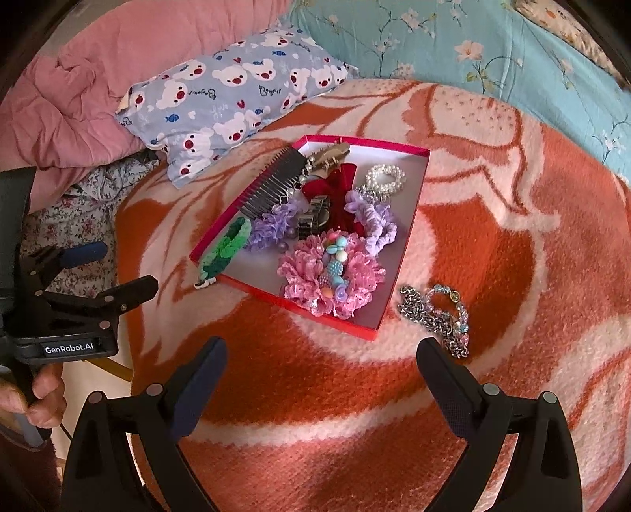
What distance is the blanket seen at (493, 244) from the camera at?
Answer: Close to 23.7 cm.
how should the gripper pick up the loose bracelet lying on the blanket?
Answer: Pinch it gently from above and lift slowly so the chain and beads don't snag on the blanket.
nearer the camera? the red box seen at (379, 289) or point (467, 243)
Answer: The red box seen at (379, 289).
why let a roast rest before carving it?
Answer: Resting lets the juices settle back into the meat, so less runs out when you cut it.
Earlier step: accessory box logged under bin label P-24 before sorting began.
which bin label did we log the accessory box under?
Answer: It was logged under bin label P-24.
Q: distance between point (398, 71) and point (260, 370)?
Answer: I get 65.9 cm.
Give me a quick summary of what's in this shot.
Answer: A gripper is over a bed with an orange patterned blanket, where a box of hair accessories and jewelry sits next to a loose bracelet, with a bear-print pillow behind.
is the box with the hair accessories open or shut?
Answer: It's open, with its contents showing.
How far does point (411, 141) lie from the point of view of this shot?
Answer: Maybe 35.4 cm.
